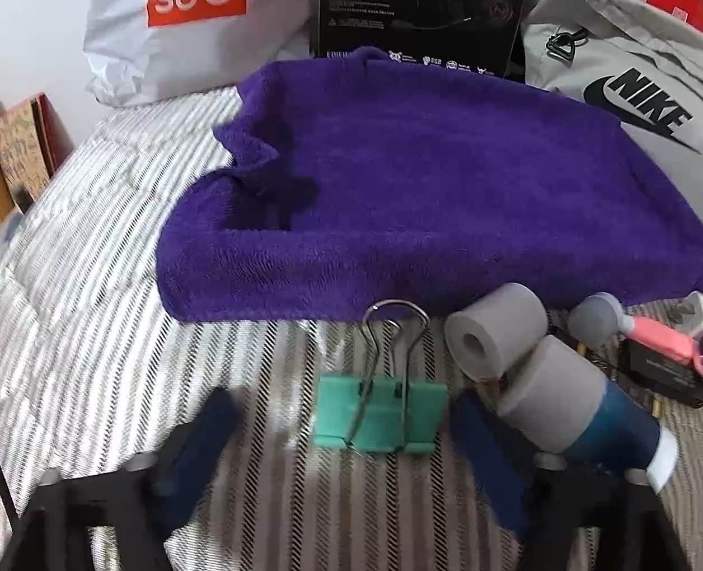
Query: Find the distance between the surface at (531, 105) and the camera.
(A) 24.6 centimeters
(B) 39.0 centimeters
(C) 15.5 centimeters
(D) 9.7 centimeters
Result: (A) 24.6 centimeters
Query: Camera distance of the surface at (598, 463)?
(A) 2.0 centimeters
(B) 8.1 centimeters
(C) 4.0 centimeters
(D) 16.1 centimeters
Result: (B) 8.1 centimeters
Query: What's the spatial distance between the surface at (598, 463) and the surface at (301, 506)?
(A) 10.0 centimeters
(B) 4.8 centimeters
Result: (A) 10.0 centimeters
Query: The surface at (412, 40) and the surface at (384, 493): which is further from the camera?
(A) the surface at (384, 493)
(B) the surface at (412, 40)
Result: (B) the surface at (412, 40)
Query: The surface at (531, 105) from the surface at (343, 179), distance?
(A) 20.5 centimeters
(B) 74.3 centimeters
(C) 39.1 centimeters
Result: (A) 20.5 centimeters
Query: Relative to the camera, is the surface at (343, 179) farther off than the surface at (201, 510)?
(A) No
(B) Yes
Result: (B) Yes
